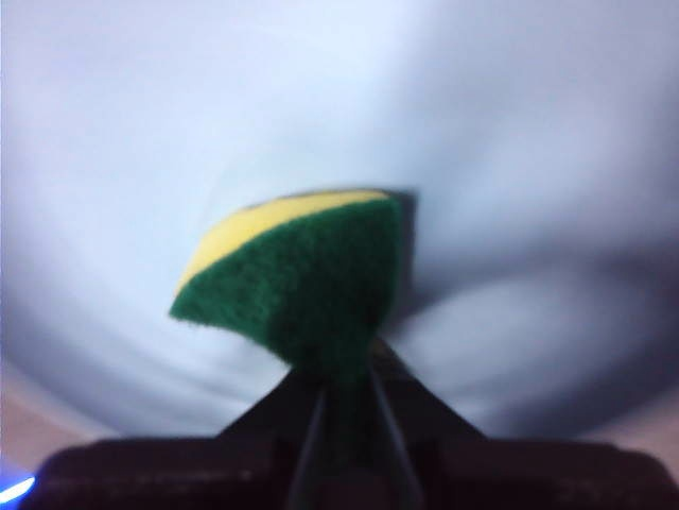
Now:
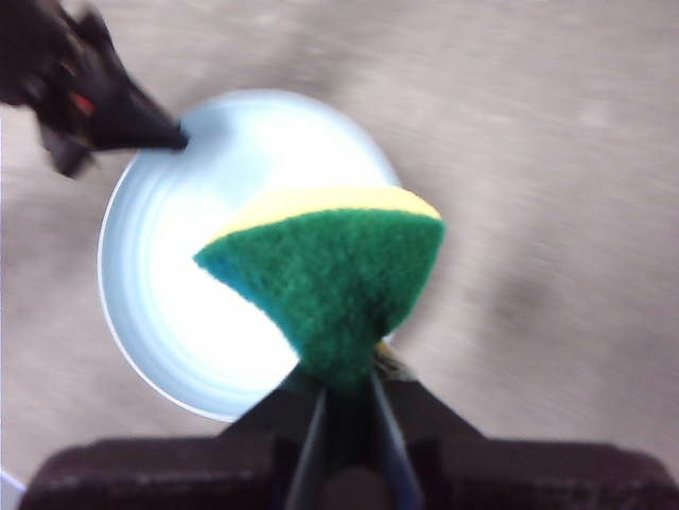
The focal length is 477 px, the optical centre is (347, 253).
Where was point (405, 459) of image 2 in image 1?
on the gripper
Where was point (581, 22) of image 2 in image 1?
out of view
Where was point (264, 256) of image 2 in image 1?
moved
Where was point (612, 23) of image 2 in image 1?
out of view
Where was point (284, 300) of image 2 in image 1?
moved
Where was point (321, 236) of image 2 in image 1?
moved
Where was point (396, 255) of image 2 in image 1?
moved
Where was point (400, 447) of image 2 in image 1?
on the gripper
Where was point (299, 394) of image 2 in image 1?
on the gripper
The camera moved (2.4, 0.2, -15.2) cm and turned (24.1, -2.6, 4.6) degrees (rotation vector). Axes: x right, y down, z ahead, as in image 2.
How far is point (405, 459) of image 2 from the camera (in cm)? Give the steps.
Match in image 1: it moves with the camera, so can't triangulate
Estimated depth ~ 7.1 cm
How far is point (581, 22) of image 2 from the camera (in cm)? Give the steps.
Match in image 1: out of view, so can't triangulate
Estimated depth ~ 42.7 cm
